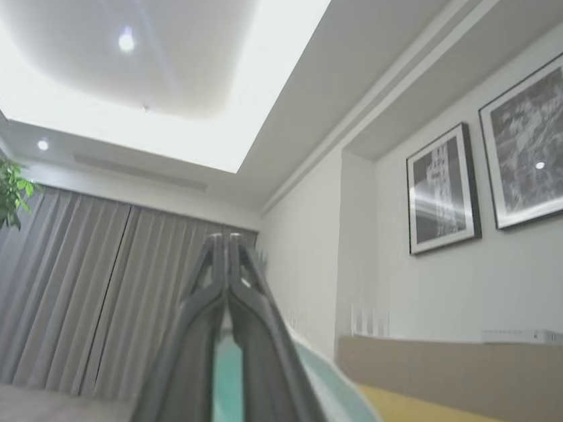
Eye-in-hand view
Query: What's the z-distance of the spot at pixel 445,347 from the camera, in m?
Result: Roughly 1.26 m
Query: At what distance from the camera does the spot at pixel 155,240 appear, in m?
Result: Roughly 3.52 m
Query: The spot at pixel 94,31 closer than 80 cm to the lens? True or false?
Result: False
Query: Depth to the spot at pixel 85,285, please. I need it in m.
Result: Roughly 3.07 m
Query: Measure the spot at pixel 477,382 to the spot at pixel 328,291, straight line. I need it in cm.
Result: Roughly 105 cm
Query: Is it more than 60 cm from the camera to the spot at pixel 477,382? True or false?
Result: True
